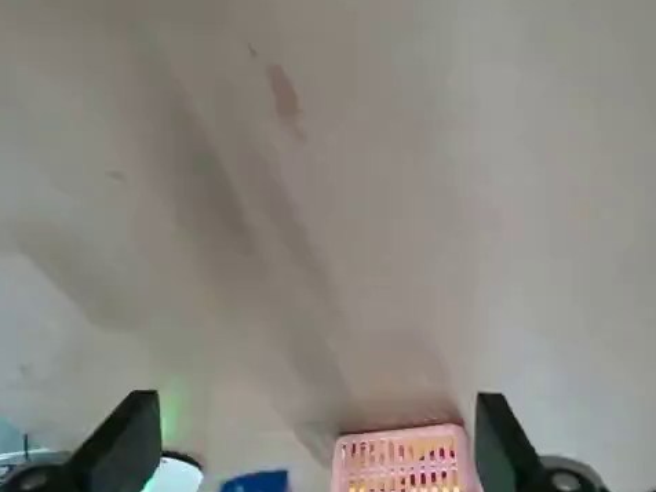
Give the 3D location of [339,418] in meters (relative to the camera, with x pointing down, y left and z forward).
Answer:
(0.291, -0.020, 0.914)

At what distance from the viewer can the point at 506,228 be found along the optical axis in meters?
0.59

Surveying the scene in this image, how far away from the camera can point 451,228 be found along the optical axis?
1.943 feet

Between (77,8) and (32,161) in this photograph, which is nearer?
(77,8)

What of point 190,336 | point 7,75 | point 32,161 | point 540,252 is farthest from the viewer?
point 190,336

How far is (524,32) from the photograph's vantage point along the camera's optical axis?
16.95 inches

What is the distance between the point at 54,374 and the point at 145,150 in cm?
49.0

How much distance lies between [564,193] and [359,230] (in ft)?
0.73

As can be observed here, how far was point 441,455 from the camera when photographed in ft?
2.86

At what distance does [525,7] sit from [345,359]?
53.1cm

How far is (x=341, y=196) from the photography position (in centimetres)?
56.9

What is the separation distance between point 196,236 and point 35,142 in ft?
0.62

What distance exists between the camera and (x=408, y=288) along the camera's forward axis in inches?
26.35

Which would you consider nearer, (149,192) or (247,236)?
(149,192)

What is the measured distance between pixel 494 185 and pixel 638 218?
172 mm

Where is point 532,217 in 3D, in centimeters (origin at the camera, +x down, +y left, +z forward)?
(-3.2, -22.3, 57.4)

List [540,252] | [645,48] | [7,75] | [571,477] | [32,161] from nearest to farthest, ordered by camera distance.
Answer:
[571,477]
[645,48]
[7,75]
[32,161]
[540,252]

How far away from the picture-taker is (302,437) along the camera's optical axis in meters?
0.97

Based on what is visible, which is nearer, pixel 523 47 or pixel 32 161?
pixel 523 47

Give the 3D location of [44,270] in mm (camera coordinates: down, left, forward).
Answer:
(30, 351, 676)

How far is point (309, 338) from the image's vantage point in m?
0.75

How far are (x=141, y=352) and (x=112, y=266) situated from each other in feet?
0.60

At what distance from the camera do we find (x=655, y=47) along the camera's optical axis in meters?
0.43
